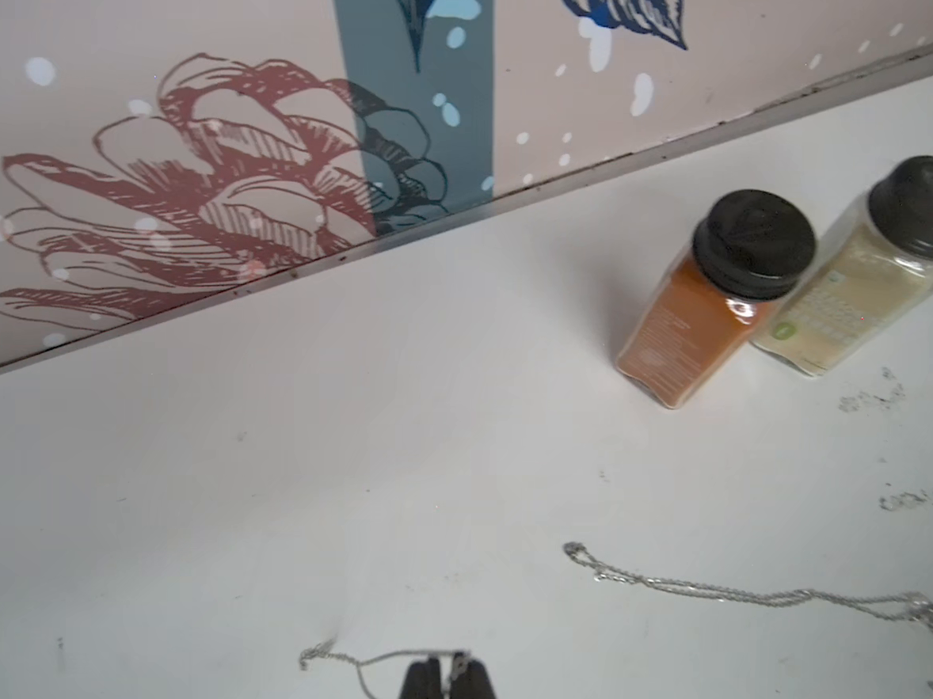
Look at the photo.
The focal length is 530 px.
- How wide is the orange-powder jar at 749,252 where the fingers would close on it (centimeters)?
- The orange-powder jar at 749,252: about 4.0 cm.
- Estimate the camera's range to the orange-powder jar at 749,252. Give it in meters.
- 0.205 m.
